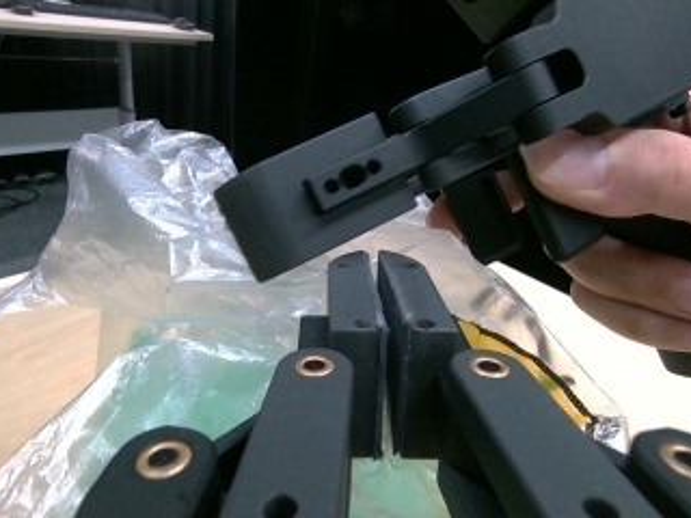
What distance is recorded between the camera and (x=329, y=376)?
68 mm

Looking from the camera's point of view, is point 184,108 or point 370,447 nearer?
point 370,447

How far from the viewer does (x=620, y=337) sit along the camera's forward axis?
48.3 cm

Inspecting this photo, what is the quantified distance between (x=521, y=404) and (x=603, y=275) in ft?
0.359

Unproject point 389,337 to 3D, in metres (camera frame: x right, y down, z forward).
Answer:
(0.008, 0.014, 0.085)

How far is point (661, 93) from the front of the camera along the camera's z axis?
4.28 inches

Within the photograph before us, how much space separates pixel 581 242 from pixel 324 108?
1.669 metres

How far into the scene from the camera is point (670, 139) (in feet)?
0.383

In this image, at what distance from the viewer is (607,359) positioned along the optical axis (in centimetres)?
44.3

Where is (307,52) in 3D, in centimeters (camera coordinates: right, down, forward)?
(-13.0, -69.8, 158.1)

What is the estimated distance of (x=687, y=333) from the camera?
150 mm

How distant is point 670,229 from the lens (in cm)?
14.5

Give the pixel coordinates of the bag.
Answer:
(132, 203)

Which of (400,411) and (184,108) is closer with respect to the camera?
(400,411)

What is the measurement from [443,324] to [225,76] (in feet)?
8.820

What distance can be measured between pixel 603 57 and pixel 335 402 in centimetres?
8.3

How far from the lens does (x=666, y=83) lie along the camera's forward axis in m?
0.109

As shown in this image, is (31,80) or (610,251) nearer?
(610,251)
